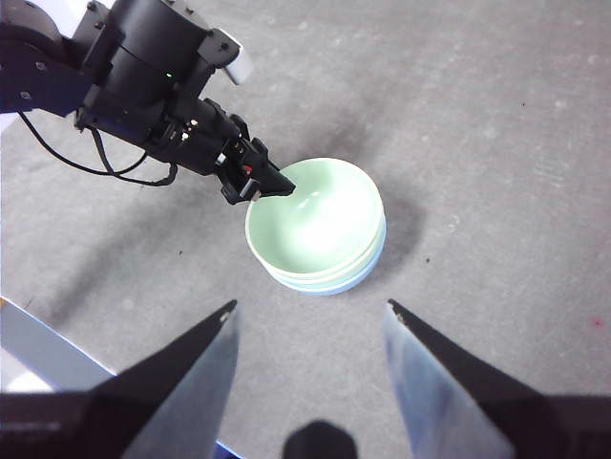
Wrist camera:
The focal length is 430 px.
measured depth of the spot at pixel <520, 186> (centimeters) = 47
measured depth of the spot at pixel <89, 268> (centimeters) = 56
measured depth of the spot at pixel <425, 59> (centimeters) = 60
